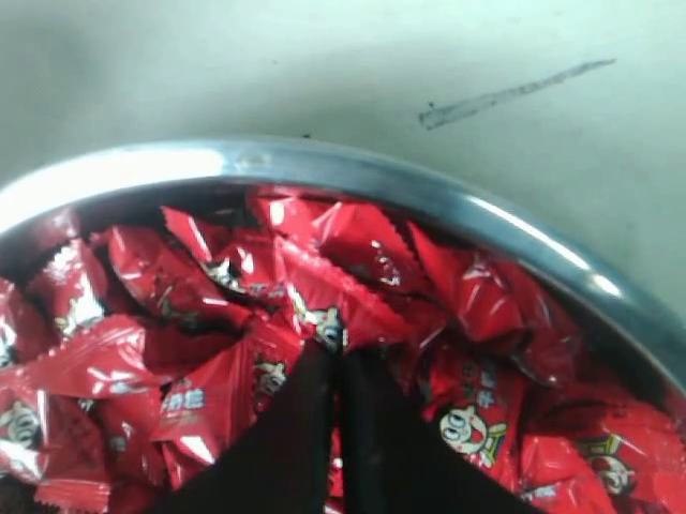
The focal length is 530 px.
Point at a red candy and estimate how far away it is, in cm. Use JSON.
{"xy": [158, 273], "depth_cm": 12.7}
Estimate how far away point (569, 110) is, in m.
0.119
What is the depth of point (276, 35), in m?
0.125
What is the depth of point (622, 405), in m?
0.113
